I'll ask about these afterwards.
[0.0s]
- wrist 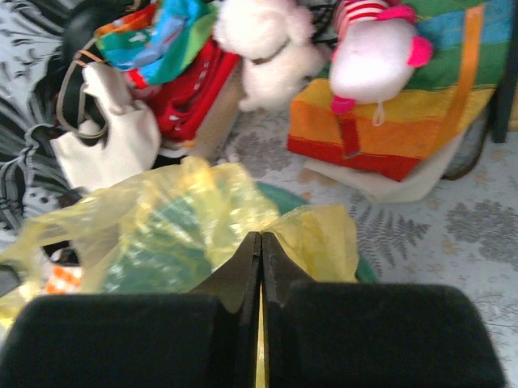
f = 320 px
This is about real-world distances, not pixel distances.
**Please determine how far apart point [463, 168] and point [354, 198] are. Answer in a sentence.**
It comes to 14.1 cm.

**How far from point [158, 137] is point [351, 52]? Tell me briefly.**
Estimated: 34.4 cm.

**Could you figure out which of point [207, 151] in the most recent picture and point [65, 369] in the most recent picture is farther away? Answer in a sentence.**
My answer is point [207, 151] in the most recent picture.

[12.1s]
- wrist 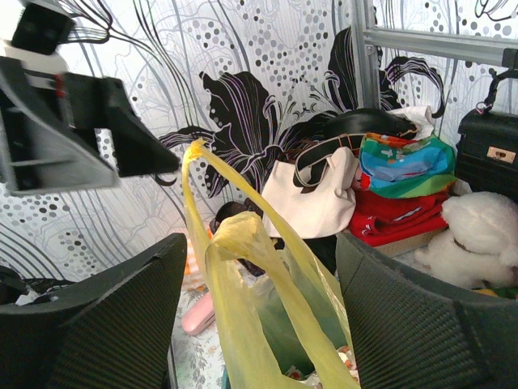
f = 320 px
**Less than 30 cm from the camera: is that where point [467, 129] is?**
no

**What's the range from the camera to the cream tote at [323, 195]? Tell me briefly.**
Around 72.0 cm.

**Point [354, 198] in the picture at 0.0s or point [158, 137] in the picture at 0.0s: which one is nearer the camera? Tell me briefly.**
Point [354, 198] in the picture at 0.0s.

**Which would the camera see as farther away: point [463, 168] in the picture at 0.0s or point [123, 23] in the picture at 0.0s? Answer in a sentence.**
It's point [123, 23] in the picture at 0.0s.

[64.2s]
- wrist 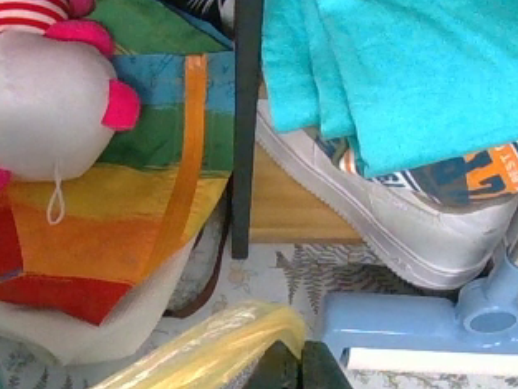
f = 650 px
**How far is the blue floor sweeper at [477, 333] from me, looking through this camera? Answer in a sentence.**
I'd say 43.1 cm.

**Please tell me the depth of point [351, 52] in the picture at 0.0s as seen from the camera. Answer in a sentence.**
I'd say 41.9 cm.

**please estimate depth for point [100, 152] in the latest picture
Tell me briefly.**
50.5 cm.

